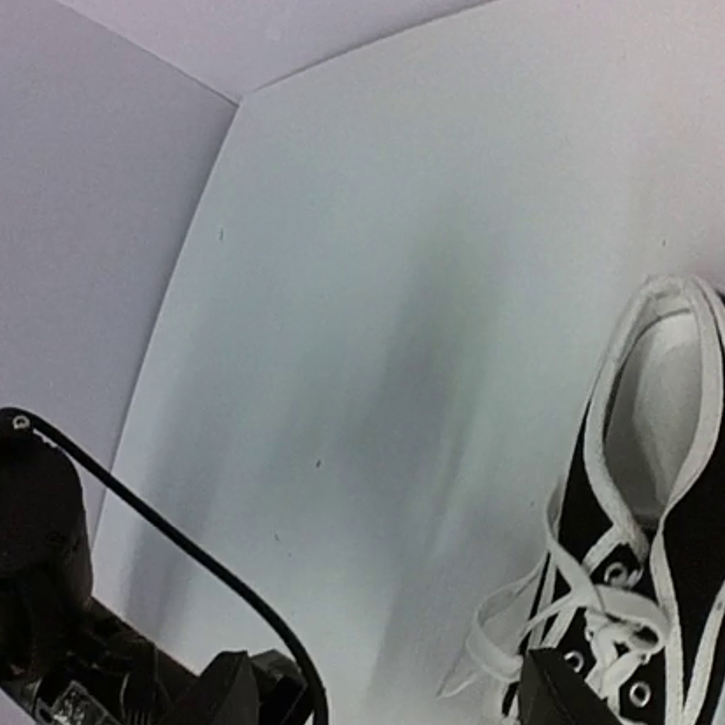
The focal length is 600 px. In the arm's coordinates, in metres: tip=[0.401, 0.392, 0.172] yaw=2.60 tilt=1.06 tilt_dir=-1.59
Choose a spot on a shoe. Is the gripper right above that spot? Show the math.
Shoe: pixel (639, 578)
Going straight down, the gripper lands at: (622, 634)
Gap right in the picture ≈ 0.007 m
Gap up in the picture ≈ 0.017 m
Picture right, in the arm's axes = (cos(yaw), sin(yaw)) = (cos(2.60), sin(2.60)) = (-0.857, 0.516)
Picture up, in the arm's axes = (-sin(yaw), cos(yaw)) = (-0.516, -0.857)
Move = gap right × picture right + gap up × picture up = 0.007 × (-0.857, 0.516) + 0.017 × (-0.516, -0.857) = (-0.015, -0.011) m
New position = tip + move = (0.401, 0.392) + (-0.015, -0.011) = (0.386, 0.381) m
Distance to move = √((-0.015)² + (-0.011)²) = 0.019 m
Lined up (within 0.02 m)? 0.019 < 0.02, so yes
